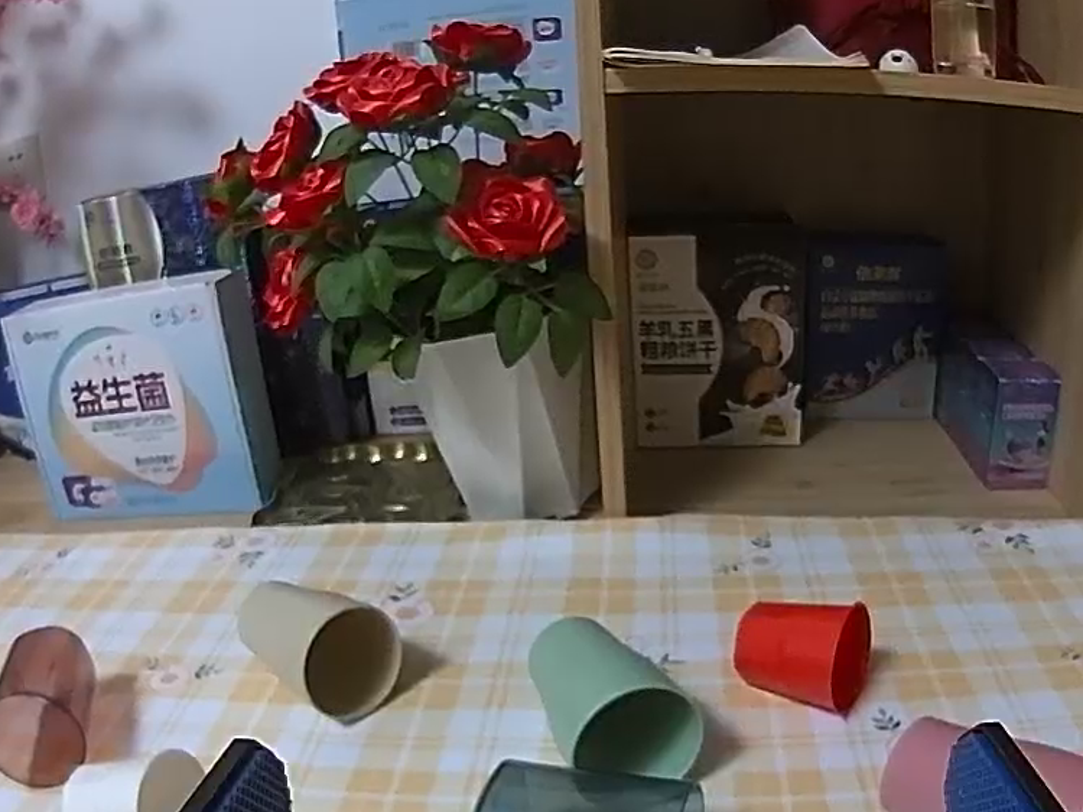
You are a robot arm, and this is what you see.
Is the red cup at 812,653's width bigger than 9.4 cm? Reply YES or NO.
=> NO
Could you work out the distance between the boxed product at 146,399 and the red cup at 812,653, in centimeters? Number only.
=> 67.1
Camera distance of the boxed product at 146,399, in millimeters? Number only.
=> 789
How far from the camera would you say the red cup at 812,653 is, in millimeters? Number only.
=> 479
